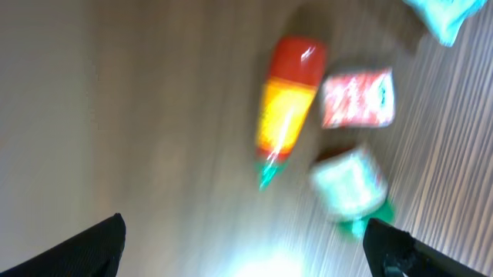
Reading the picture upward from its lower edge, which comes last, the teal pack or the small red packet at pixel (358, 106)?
The teal pack
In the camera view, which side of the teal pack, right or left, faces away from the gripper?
Right
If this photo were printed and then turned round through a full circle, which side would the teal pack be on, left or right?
Right
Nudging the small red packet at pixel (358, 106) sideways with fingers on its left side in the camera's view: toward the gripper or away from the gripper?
Away from the gripper
